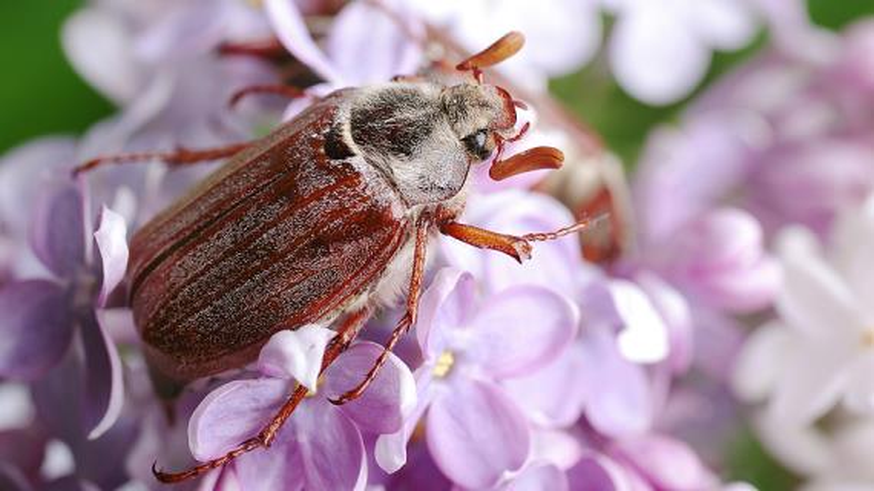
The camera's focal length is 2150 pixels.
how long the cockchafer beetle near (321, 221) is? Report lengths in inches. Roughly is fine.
1 inch

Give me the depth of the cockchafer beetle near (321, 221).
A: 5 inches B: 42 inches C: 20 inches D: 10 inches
A

